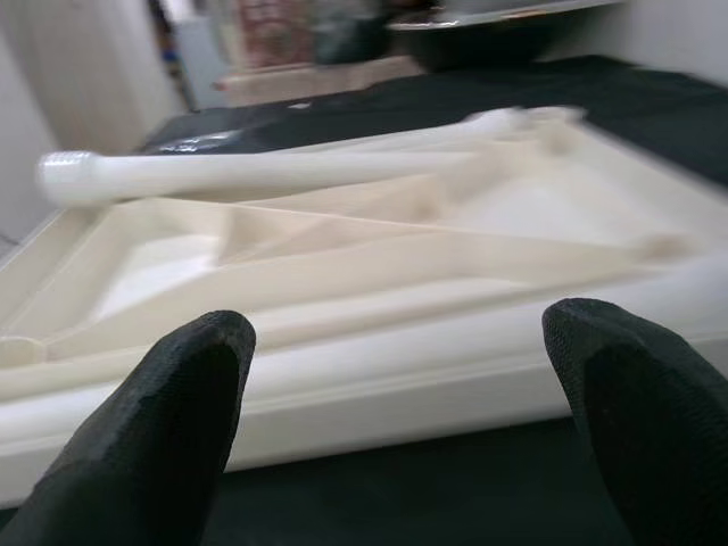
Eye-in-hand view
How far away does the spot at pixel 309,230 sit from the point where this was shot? The camera is 30.8 cm from the spot at pixel 309,230.
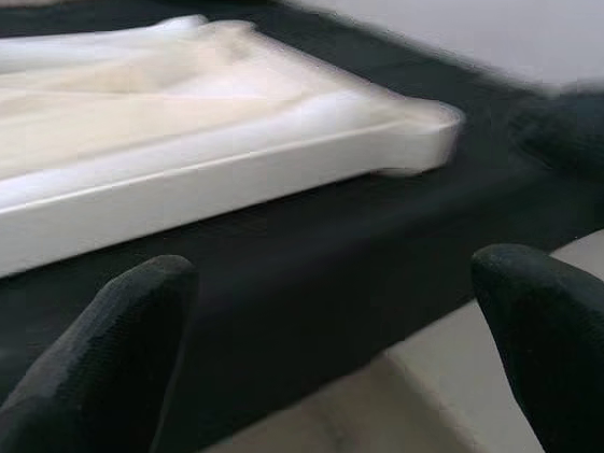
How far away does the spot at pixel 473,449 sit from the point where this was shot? The camera is 79.6 cm from the spot at pixel 473,449.
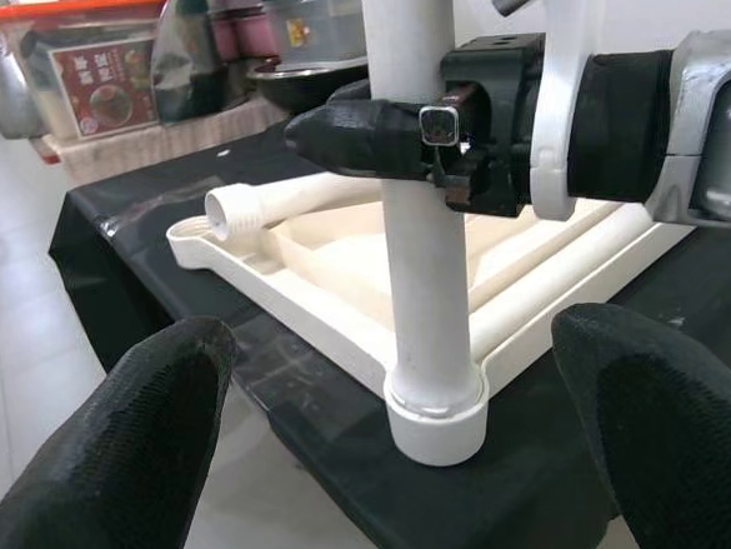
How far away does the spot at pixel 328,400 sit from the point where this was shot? The camera is 31.4 cm from the spot at pixel 328,400.
